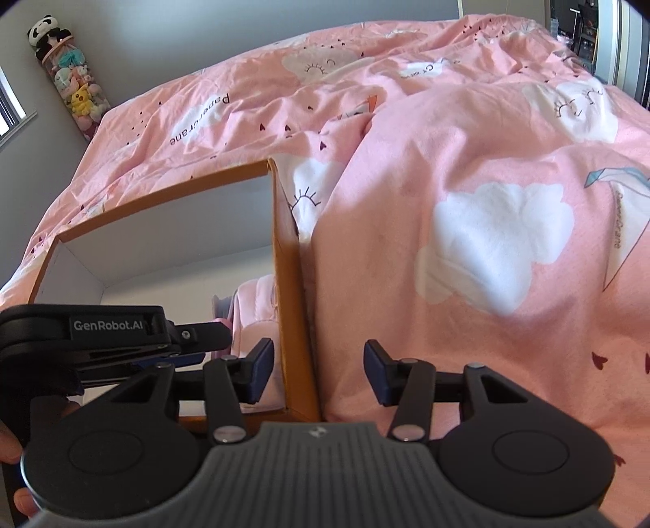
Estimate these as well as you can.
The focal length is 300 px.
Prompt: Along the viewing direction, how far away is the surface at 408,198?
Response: around 26.1 centimetres

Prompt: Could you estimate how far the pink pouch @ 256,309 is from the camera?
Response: around 20.9 centimetres

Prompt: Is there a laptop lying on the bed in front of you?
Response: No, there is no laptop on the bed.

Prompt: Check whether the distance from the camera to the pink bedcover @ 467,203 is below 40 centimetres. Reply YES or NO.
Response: YES

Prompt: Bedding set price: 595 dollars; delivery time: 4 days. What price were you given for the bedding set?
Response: The bedding set's price is 595 dollars.

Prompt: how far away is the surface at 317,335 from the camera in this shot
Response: around 25.6 centimetres

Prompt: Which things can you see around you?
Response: I can see an open box with soft pink fabric inside, a patterned pink bedcover, a column of plush toys, part of a window, a hand and black gripper parts.

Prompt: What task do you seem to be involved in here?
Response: It looks like soft items are being put into or taken out of an open box on a bed.

